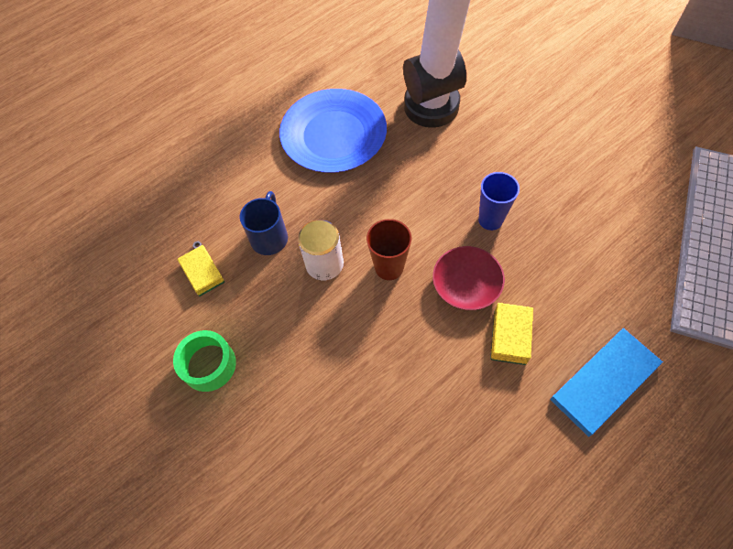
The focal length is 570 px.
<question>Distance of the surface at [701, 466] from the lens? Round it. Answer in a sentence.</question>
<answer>It's 0.91 metres away.</answer>
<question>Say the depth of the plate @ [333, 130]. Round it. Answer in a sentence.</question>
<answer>The depth is 1.26 metres.</answer>
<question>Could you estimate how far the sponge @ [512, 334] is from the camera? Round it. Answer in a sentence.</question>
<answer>It's 0.99 metres away.</answer>
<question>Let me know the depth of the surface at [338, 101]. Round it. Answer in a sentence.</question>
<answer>It's roughly 1.29 metres from the lens.</answer>
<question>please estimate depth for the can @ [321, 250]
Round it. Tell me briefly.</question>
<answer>Close to 1.00 metres.</answer>
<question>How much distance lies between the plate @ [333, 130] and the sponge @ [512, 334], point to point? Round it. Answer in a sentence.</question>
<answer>I'd say 0.60 metres.</answer>
